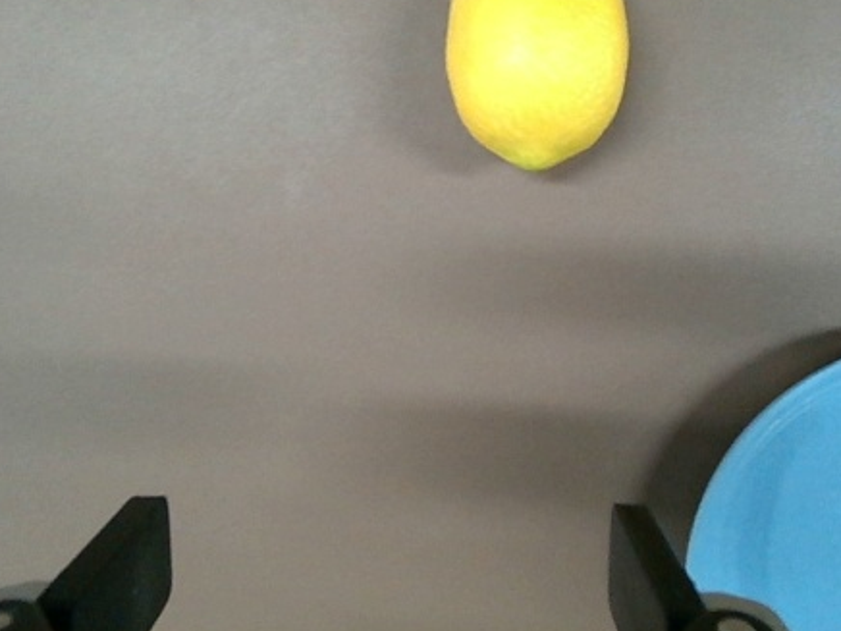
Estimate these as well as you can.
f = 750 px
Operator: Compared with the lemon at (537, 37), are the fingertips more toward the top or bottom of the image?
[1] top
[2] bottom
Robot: [2]
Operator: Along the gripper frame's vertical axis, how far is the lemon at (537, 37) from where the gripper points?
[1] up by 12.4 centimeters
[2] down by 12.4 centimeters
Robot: [1]
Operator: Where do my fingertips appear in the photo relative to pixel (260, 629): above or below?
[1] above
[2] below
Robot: [1]
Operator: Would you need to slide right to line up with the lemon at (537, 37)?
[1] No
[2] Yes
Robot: [2]
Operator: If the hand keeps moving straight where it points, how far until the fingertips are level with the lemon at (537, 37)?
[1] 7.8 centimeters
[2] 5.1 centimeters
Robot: [1]
